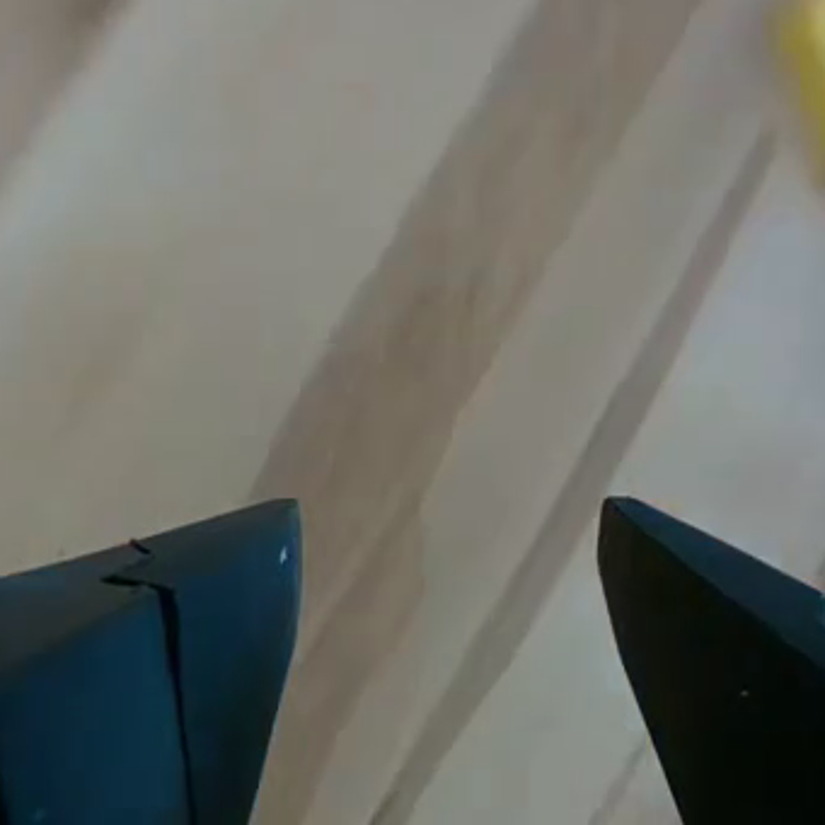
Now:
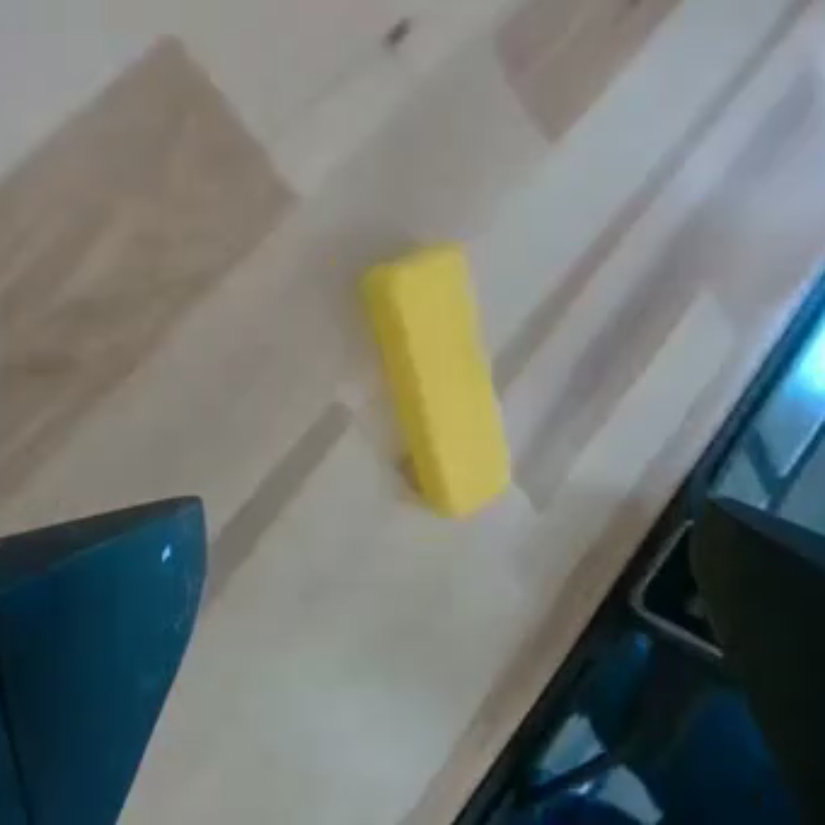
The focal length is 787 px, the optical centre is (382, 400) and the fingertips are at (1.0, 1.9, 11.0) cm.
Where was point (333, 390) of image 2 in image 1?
[762, 119]
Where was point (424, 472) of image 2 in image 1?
out of view
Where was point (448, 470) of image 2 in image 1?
out of view
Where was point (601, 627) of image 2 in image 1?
out of view
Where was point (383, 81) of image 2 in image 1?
out of view
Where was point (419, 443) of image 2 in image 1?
out of view
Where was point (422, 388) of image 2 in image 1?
out of view
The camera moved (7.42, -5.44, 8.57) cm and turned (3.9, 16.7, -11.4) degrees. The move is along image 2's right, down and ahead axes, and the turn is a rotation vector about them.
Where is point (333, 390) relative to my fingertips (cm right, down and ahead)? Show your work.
In image 1: (762, 119)
Lens distortion: small
With the camera's turn undone = (762, 119) rotated by (-3.9, -16.7, 11.4) degrees = (541, 251)
Shift in x = 541 − 333 = 208 px
Pixels from centre = 541 − 382 = 159 px
Depth = (focal length × move right − pixels from centre × move ahead) ÷ shift = (787 × 7.42 − 159 × 8.57) ÷ 208 = (5839.54 − 1362.63) ÷ 208 = 4476.91 ÷ 208 = 21.5 cm
Right of the camera = (x − centre x) × depth ÷ focal length = (333 − 382) × 21.5 ÷ 787 = -1.3 cm
Down from the camera = (y − centre y) × depth ÷ focal length = (390 − 400) × 21.5 ÷ 787 = -0.3 cm
From the fingertips = (right, down, depth) − fingertips = (-1.3, -0.3, 21.5) − (1.0, 1.9, 11.0) = (-2.3, -2.2, 10.5) cm
Between the fingers? no
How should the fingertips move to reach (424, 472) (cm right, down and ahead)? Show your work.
In image 1: out of view, so can't triangulate
Depth by eye ≈ 21.9 cm
Right of the camera = (x − centre x) × depth ÷ focal length = (424 − 382) × 21.9 ÷ 787 = 1.2 cm
Down from the camera = (y − centre y) × depth ÷ focal length = (472 − 400) × 21.9 ÷ 787 = 2.0 cm
From the fingertips = (right, down, depth) − fingertips = (1.2, 2.0, 21.9) − (1.0, 1.9, 11.0) = (0.2, 0.1, 10.9) cm
Between the fingers? no
